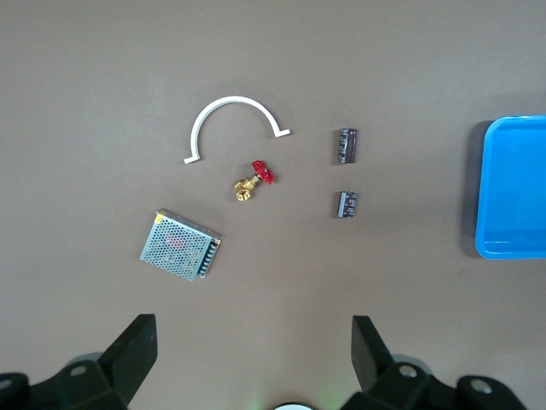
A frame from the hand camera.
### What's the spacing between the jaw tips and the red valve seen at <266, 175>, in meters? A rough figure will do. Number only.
0.44

